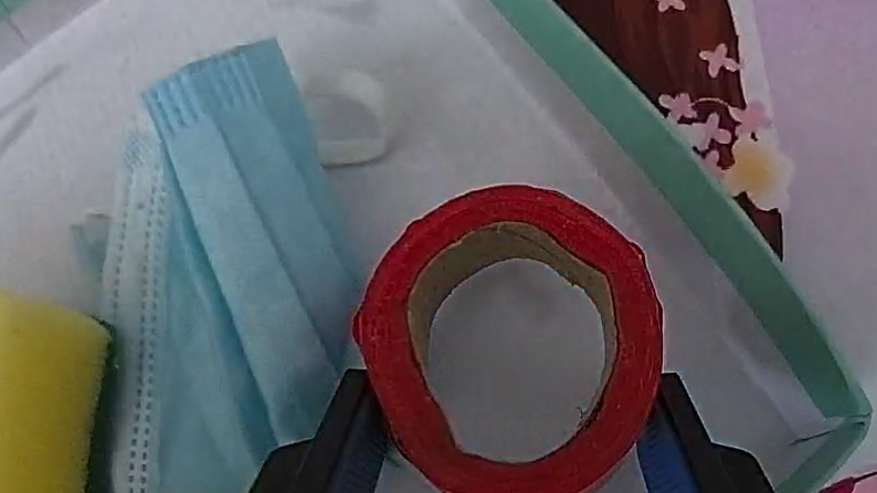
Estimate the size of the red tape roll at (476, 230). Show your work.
Real size ≈ 5.3 cm
Opposite edges: (414, 467), (610, 226)
Apparent size = √((610 − 414)² + (467 − 226)²) = 311 px
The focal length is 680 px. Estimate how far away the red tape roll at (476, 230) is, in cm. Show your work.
Distance = focal length × real size ÷ apparent size = 680 × 5.3 ÷ 311 = 11.6 cm
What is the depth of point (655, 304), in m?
0.111
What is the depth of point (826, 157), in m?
0.155
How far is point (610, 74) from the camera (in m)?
0.137
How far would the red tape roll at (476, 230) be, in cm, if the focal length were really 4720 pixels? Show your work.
Distance = focal length × real size ÷ apparent size = 4720 × 5.3 ÷ 311 = 80.4 cm
